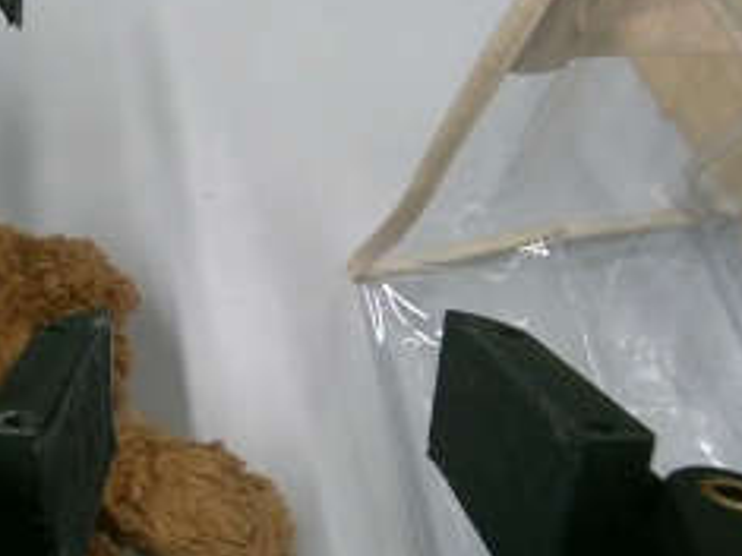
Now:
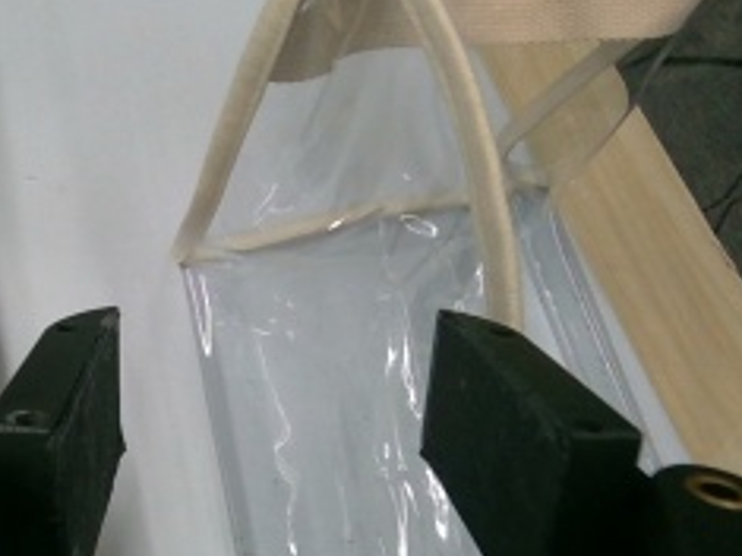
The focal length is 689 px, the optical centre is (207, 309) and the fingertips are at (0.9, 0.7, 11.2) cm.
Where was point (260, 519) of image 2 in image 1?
[444, 532]
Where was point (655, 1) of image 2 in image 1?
out of view
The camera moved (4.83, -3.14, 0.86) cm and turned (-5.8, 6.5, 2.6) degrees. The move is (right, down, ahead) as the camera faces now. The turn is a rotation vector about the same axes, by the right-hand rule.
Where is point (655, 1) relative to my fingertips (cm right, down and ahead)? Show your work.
Match in image 1: out of view, so can't triangulate
Depth: about 23.8 cm
Right of the camera: about 15.6 cm
Down from the camera: about -10.8 cm
Offset = (right, down, depth) - fingertips = (15.6, -10.8, 23.8) - (0.9, 0.7, 11.2) = (14.7, -11.5, 12.6) cm
Between the fingers? no
